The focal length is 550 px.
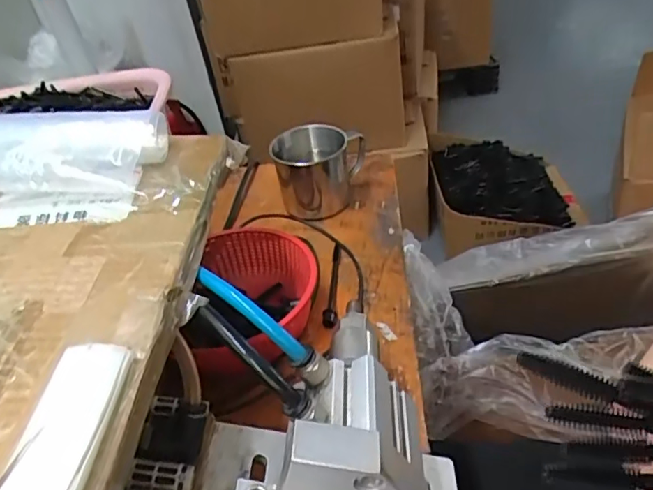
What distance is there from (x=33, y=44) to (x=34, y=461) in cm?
144.9

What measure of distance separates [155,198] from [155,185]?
1.8 cm

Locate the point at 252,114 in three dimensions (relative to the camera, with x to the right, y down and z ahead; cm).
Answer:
(-21.2, -37.4, 157.0)

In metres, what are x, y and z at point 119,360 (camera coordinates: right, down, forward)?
(-0.081, 0.045, 0.215)

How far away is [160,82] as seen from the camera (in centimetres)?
59.5

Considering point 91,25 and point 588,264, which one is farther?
point 91,25

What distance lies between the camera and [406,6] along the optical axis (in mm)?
1548

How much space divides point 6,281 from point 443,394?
554mm

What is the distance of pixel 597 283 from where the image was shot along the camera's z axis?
906 millimetres

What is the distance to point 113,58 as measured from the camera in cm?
160.8

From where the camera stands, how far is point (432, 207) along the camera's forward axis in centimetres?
165.3

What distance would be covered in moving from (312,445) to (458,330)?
0.552 meters

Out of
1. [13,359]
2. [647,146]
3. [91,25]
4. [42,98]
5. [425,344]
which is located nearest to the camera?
[13,359]

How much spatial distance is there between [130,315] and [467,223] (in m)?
1.319

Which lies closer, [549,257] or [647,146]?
[549,257]

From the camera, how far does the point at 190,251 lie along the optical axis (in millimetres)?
285

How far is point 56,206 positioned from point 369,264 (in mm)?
252

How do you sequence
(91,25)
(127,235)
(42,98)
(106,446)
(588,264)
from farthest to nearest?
1. (91,25)
2. (588,264)
3. (42,98)
4. (127,235)
5. (106,446)

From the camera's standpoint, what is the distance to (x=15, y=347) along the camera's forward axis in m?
0.235

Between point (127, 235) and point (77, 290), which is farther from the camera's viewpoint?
point (127, 235)

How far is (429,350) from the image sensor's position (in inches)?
28.84

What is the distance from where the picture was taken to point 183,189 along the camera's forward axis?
12.71 inches

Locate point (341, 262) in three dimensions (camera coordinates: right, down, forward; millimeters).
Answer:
(13, 15, 481)
